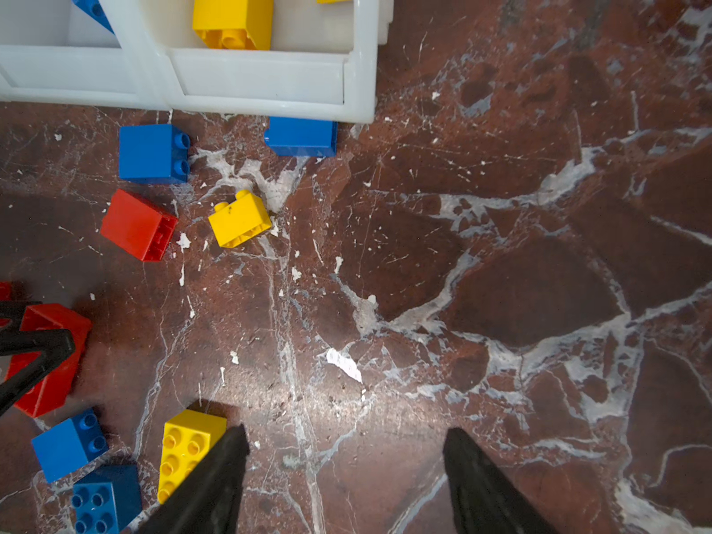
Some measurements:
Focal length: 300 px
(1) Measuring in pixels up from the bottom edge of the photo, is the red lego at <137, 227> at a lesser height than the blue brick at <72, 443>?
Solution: no
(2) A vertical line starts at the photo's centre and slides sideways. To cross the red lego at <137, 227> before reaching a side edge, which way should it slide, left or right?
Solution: left
